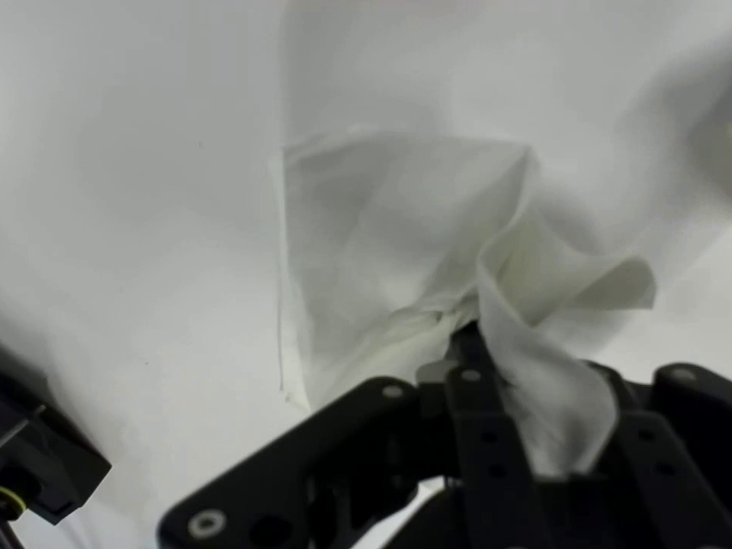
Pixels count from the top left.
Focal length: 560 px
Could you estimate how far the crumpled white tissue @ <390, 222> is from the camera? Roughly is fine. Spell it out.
seventeen centimetres

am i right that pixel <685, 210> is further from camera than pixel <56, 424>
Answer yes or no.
no

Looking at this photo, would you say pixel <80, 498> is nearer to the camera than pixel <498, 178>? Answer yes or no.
no

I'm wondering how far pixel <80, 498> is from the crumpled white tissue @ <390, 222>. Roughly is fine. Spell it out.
twenty-one centimetres

